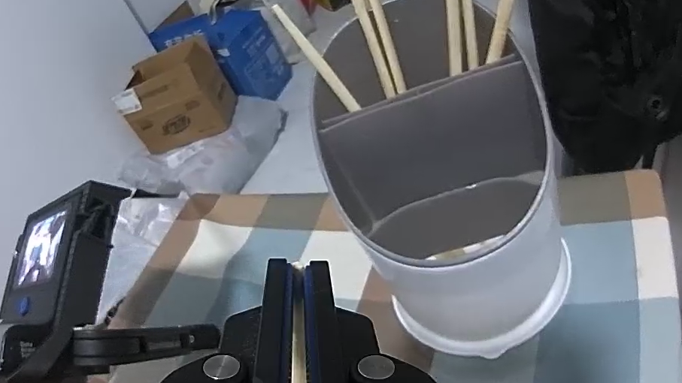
> Can I get the width of the cardboard box near (175, 101)?
29.1cm
> From this vantage point, how far off is the cardboard box near (175, 101)?
116.1cm
